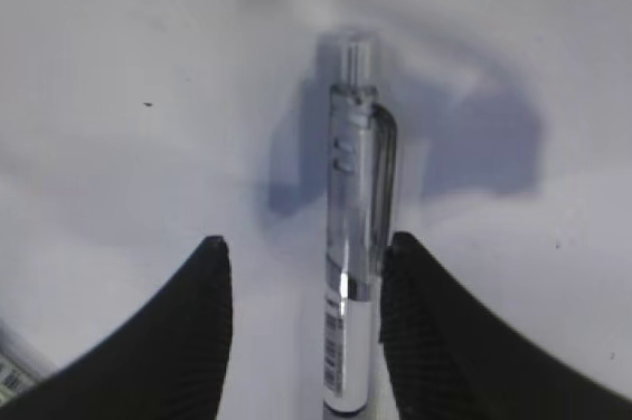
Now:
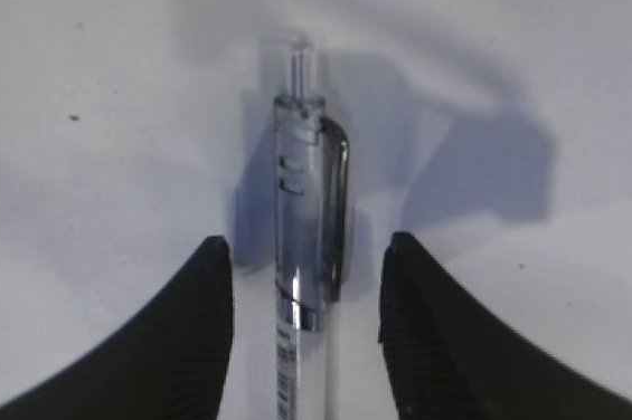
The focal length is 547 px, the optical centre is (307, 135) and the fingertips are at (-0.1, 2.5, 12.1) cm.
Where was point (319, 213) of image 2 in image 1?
[368, 191]
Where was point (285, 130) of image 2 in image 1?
[340, 114]
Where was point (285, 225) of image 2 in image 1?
[337, 201]
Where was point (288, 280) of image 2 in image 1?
[338, 252]
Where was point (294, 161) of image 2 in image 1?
[347, 143]
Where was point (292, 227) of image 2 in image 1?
[343, 203]
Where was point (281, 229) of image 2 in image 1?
[333, 206]
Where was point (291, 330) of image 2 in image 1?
[339, 299]
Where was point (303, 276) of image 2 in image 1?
[352, 248]
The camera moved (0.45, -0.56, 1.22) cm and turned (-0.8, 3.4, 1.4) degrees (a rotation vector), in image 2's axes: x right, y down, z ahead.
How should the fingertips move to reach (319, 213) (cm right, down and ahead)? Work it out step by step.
In image 1: (368, 191)
Lens distortion: small
Without the rotation = (368, 191) rotated by (0.8, -3.4, -1.4) degrees = (337, 182)
Parallax in y = 182 − 213 = -31 px
Pixels from centre = 182 − 135 = 47 px
Depth = (focal length × move down − pixels from centre × move ahead) / parallax = (547 × (-0.56) − 47 × 1.22) / (-31) = (-306.32 − 57.34) / (-31) = -363.66 / (-31) = 11.7 cm
Right of the camera = (x − centre x) × depth / focal length = (319 − 307) × 11.7 / 547 = 0.3 cm
Down from the camera = (y − centre y) × depth / focal length = (213 − 135) × 11.7 / 547 = 1.7 cm
From the fingertips = (right, down, depth) − fingertips = (0.3, 1.7, 11.7) − (-0.1, 2.5, 12.1) = (0.4, -0.8, -0.4) cm
Between the fingers? yes
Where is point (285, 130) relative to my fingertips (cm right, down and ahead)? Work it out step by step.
In image 1: (340, 114)
Lens distortion: small
Without the rotation = (340, 114) rotated by (0.8, -3.4, -1.4) degrees = (307, 106)
Parallax in y = 106 − 130 = -24 px
Pixels from centre = 106 − 135 = -29 px
Depth = (focal length × move down − pixels from centre × move ahead) / parallax = (547 × (-0.56) − (-29) × 1.22) / (-24) = (-306.32 − (-35.38)) / (-24) = -270.94 / (-24) = 11.3 cm
Right of the camera = (x − centre x) × depth / focal length = (285 − 307) × 11.3 / 547 = -0.5 cm
Down from the camera = (y − centre y) × depth / focal length = (130 − 135) × 11.3 / 547 = -0.1 cm
From the fingertips = (right, down, depth) − fingertips = (-0.5, -0.1, 11.3) − (-0.1, 2.5, 12.1) = (-0.4, -2.6, -0.8) cm
Between the fingers? no
